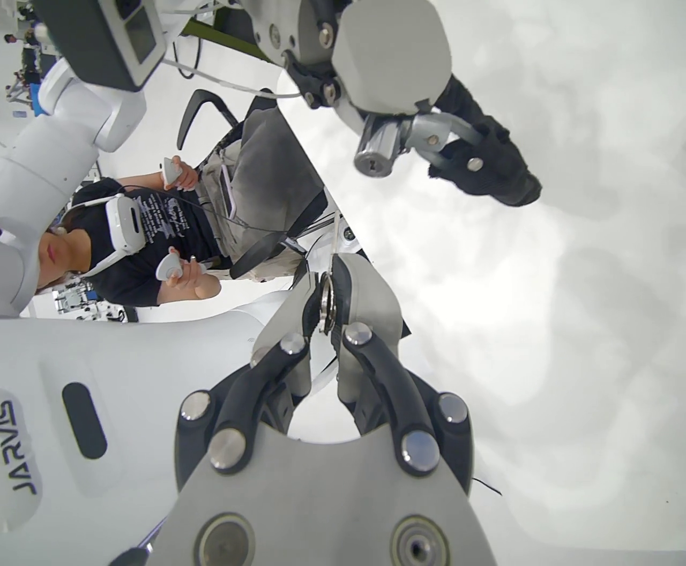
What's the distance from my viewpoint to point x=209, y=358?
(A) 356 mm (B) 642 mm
A
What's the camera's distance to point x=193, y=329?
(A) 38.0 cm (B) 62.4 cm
A
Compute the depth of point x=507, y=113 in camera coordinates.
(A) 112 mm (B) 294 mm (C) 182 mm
B
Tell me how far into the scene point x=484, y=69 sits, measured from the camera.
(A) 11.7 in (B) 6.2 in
A
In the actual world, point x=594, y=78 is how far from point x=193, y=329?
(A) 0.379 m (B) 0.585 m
B
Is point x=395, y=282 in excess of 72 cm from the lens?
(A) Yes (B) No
B
